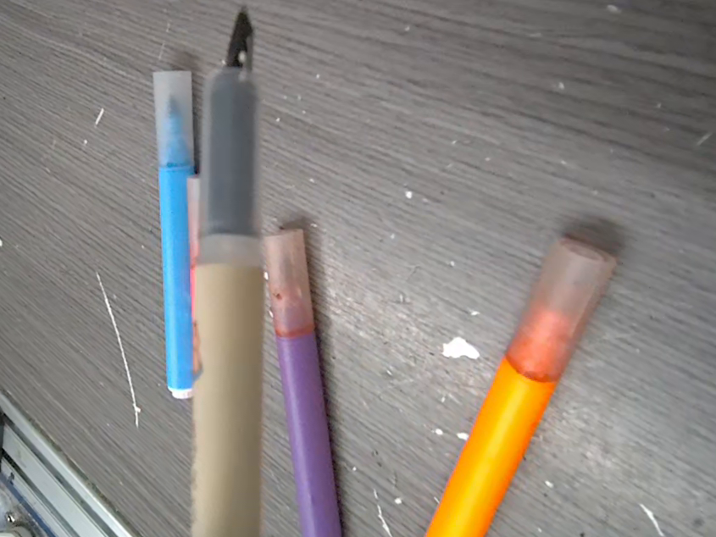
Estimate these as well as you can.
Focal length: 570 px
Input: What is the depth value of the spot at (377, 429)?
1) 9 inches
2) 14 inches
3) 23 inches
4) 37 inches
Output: 1
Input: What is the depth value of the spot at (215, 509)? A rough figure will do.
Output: 3 inches
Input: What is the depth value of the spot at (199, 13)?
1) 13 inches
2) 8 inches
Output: 2
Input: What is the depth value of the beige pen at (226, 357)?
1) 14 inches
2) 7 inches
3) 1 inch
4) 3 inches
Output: 4
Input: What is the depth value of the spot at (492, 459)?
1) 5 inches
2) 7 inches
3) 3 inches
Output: 2
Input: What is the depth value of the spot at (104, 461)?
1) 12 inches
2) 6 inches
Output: 1
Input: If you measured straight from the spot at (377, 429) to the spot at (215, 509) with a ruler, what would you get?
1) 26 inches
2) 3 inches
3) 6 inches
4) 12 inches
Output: 3
